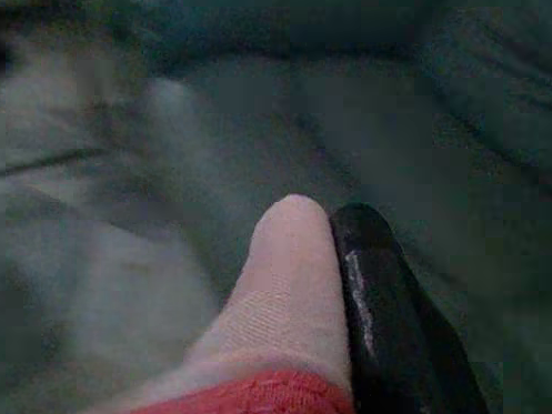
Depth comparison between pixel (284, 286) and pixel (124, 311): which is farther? pixel (124, 311)
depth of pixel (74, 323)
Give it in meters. 0.858
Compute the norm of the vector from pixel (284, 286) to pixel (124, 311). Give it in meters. 0.880
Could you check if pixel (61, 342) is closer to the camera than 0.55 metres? nope
